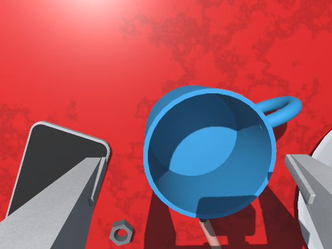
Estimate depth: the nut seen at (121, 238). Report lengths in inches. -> 10.5 inches
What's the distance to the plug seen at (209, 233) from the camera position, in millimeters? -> 266 millimeters
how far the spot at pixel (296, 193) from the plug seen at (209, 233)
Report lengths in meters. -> 0.093 meters
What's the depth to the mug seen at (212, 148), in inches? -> 10.2 inches
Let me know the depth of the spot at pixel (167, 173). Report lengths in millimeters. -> 244 millimeters
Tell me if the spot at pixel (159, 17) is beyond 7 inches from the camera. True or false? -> true
